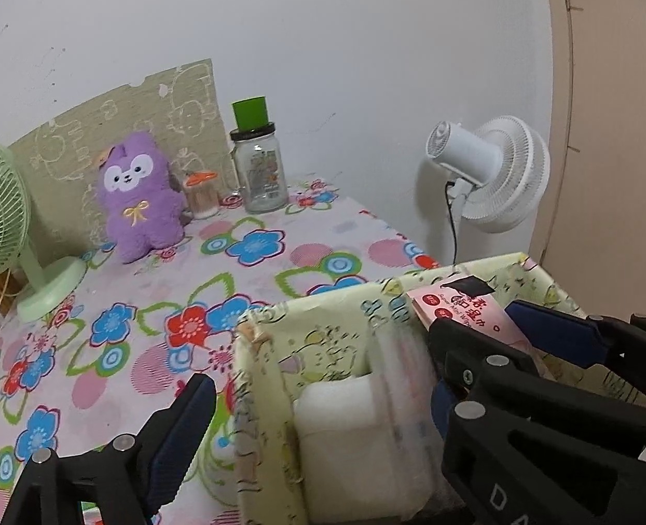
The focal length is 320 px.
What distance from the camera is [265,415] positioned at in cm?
14.0

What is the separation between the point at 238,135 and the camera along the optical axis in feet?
1.480

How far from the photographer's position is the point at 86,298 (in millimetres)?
390

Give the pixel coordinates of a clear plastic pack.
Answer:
[409, 397]

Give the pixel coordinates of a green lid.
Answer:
(251, 114)

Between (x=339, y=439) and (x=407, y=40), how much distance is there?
2.547 ft

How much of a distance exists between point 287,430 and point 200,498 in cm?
9.5

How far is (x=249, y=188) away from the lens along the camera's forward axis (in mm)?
493

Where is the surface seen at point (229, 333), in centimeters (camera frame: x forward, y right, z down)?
(30.1, -9.3, 7.0)

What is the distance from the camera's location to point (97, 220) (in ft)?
1.708

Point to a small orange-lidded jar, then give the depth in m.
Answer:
[201, 194], 0.519 m

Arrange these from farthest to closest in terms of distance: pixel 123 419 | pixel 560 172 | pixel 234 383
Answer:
pixel 560 172, pixel 123 419, pixel 234 383

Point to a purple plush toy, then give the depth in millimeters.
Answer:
(137, 199), 436 millimeters

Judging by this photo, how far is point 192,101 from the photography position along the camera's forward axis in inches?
19.84

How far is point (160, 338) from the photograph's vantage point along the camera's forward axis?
0.305m

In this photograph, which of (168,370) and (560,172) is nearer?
(168,370)

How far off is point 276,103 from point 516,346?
60.0 cm

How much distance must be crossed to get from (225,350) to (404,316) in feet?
0.578

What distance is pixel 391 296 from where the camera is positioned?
18.3cm

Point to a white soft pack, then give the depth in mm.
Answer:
(343,450), 150 mm

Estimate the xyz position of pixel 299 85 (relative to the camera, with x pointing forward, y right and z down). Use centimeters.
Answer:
(56.9, -4.7, -35.6)

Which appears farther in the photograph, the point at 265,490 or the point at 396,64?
the point at 396,64

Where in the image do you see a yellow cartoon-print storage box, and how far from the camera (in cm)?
(265,397), 15.1 cm
